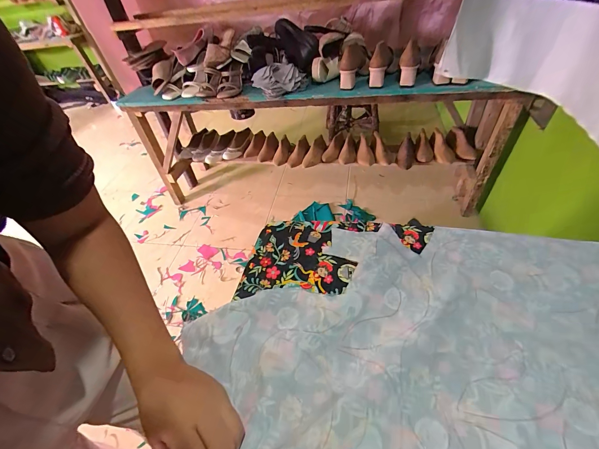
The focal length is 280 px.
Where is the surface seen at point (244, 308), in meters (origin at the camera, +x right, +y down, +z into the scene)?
(-0.066, 0.099, 0.330)

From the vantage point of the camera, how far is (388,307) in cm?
32.6

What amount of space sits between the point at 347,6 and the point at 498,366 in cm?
116.2

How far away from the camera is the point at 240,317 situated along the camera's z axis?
12.86 inches

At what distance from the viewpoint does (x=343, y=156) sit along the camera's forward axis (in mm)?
1339

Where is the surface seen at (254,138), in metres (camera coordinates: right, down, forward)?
(-0.239, -0.455, 1.474)

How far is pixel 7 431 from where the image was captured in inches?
11.79

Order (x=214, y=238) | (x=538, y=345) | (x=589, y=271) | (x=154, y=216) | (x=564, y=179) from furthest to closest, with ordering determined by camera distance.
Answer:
1. (x=154, y=216)
2. (x=214, y=238)
3. (x=564, y=179)
4. (x=589, y=271)
5. (x=538, y=345)

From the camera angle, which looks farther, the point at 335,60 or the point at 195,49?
the point at 195,49

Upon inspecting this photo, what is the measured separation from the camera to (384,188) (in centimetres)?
158.2

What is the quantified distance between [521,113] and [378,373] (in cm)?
104.1

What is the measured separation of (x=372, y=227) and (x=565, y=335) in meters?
0.237

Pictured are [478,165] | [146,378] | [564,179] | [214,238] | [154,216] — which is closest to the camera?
[146,378]

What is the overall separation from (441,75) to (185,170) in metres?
1.376

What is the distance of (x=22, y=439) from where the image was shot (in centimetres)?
31.4

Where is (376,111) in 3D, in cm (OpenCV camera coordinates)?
(44.6, -65.6, 161.5)

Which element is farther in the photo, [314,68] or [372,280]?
[314,68]

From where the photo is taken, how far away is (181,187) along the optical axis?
1.638m

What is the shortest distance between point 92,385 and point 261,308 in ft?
0.893

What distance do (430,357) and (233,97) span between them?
1.060m

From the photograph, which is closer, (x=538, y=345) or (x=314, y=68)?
(x=538, y=345)

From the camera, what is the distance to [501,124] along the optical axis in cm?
96.0

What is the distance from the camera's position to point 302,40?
1.033 m
